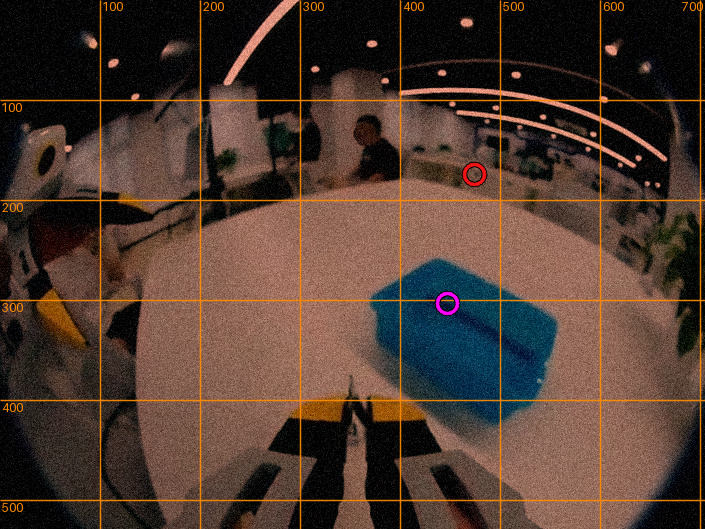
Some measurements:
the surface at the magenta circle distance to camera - 27.5 centimetres
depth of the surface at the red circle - 211.9 centimetres
